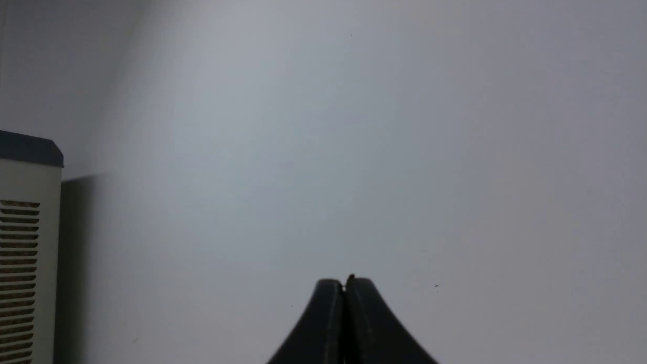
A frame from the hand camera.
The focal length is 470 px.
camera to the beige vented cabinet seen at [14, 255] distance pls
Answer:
100.0 cm
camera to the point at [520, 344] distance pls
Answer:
60.5 cm
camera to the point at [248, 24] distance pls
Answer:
93.9 cm
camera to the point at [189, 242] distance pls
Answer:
96.4 cm
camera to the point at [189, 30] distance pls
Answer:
103.4 cm
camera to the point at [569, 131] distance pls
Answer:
60.4 cm
